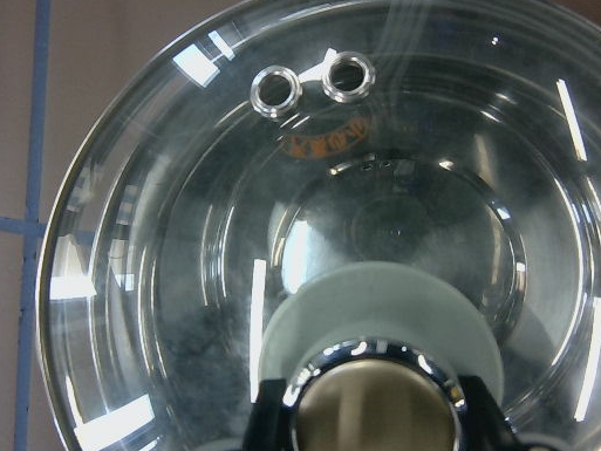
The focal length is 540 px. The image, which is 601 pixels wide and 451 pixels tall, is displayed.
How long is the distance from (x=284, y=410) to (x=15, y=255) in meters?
0.31

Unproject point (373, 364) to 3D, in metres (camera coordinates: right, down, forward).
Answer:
(0.018, 0.035, 0.137)

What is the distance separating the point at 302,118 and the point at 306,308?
108 mm

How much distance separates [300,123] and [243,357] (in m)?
0.12

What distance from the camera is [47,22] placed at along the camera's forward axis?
0.35 metres

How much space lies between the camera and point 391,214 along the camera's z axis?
27.8cm

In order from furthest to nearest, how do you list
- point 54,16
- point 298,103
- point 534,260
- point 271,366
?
point 54,16, point 534,260, point 298,103, point 271,366

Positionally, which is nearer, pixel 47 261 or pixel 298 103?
pixel 47 261

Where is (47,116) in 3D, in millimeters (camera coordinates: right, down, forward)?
(-166, -72, 363)

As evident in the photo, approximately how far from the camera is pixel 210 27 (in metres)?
0.20

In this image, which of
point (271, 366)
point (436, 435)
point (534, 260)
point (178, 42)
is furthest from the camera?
point (534, 260)

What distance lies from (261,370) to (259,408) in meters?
0.02

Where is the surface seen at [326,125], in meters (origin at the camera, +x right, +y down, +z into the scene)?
(0.012, -0.046, 0.247)

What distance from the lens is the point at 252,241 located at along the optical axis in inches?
10.87

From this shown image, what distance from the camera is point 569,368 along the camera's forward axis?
0.24m

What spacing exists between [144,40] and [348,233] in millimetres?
182

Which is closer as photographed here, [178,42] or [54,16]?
[178,42]

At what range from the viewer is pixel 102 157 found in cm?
20.5

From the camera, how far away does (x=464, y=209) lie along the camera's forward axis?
0.27 m

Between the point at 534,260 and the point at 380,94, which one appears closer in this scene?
the point at 380,94

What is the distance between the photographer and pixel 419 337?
5.93 inches

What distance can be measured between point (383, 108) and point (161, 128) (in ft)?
0.32

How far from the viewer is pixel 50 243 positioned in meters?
0.20
